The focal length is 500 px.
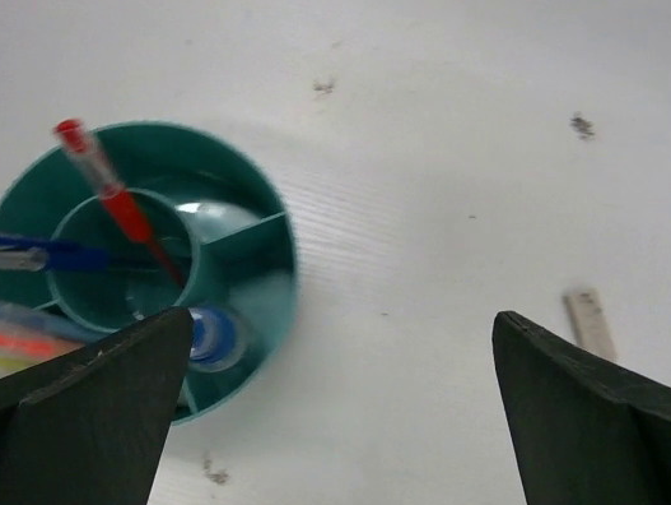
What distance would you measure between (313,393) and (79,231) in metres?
0.170

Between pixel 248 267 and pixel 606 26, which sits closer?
pixel 248 267

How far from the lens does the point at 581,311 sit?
341mm

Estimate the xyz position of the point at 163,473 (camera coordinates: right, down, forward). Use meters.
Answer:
(-0.105, 0.136, 0.306)

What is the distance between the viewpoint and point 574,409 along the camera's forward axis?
0.091 m

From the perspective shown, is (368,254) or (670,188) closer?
(368,254)

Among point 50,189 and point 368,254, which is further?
point 368,254

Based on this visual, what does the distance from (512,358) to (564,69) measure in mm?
332

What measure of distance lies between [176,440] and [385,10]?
33.7cm

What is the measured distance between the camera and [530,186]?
359 millimetres

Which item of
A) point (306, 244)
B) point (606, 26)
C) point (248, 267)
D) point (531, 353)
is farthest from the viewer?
point (606, 26)

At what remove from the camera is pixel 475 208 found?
1.157 feet

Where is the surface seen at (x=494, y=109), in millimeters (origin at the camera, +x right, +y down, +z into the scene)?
(120, -107, 369)

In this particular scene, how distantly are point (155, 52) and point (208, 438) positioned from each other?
10.51 inches

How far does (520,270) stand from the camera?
1.132 ft

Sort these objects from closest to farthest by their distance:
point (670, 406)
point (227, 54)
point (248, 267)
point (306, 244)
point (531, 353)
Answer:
point (670, 406) → point (531, 353) → point (248, 267) → point (306, 244) → point (227, 54)

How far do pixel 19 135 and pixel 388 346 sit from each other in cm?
28.6

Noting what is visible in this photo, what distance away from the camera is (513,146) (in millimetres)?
364

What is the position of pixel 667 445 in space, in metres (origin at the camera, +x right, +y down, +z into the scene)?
(0.044, 0.025, 0.063)

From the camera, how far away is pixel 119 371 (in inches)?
4.22

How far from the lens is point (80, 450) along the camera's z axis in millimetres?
93

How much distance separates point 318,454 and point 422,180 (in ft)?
0.648

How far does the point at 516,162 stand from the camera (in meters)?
0.362
